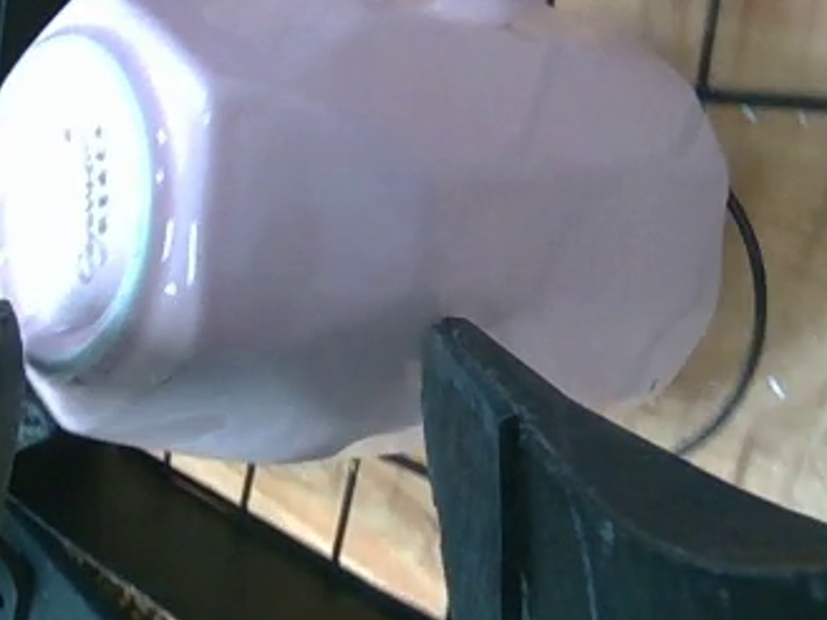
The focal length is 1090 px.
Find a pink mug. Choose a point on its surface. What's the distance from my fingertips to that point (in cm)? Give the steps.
Where the fingertips would meet: at (217, 329), depth ≈ 14.9 cm
Pink mug: at (321, 155), depth ≈ 13.4 cm
Forward = object depth − fingertip depth = 13.4 − 14.9 = -1.5 cm
Right of the fingertips ≈ 1.3 cm
Down from the fingertips ≈ -2.3 cm
Distance = √(forward² + right² + down²) = √((-1.5)² + 1.3² + (-2.3)²) = 3.0 cm
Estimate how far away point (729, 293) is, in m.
0.218
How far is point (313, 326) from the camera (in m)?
0.135
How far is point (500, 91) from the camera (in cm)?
15.2
